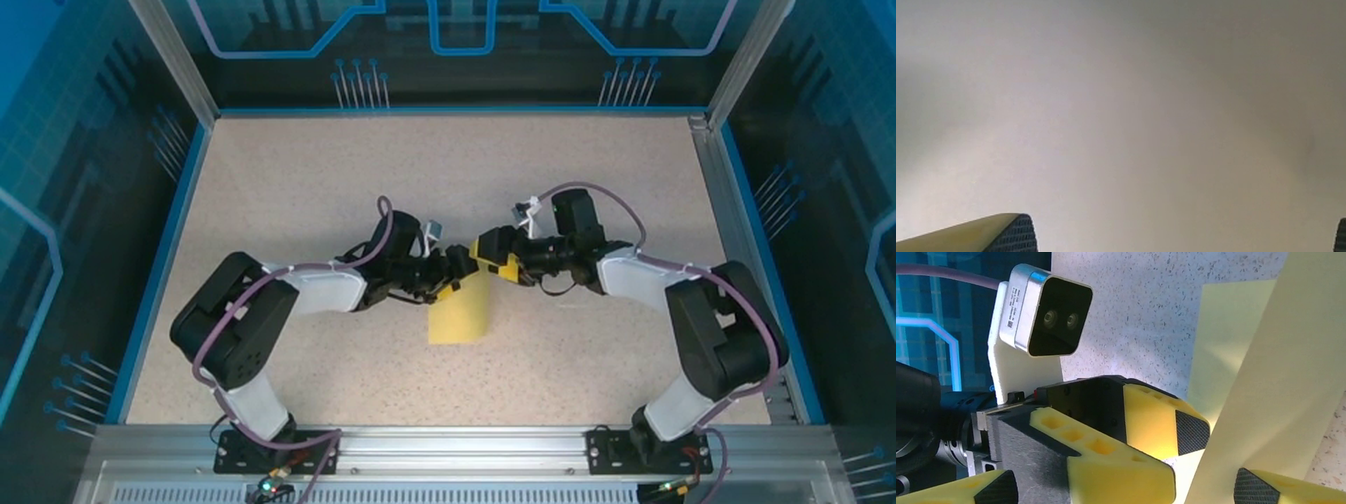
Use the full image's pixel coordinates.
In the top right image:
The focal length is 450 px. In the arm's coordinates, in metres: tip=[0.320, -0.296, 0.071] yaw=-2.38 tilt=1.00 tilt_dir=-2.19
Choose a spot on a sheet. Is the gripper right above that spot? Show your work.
Sheet: at (1132, 27)
Going straight down, the gripper lands at: (1017, 164)
Gap right in the picture ~ 0.045 m
Gap up in the picture ~ 0.031 m
Picture right, in the arm's axes = (cos(yaw), sin(yaw)) = (cos(-2.38), sin(-2.38)) = (-0.724, -0.690)
Picture up, in the arm's axes = (-sin(yaw), cos(yaw)) = (0.690, -0.724)
Move = gap right * picture right + gap up * picture up = 0.045 * (-0.724, -0.690) + 0.031 * (0.690, -0.724) = (-0.011, -0.053) m
Goal = tip + move = (0.320, -0.296) + (-0.011, -0.053) = (0.309, -0.349) m
Length of the move = sqrt((-0.011)**2 + (-0.053)**2) = 0.054 m
Lined up (within 0.02 m)? 0.054 >= 0.02, so no
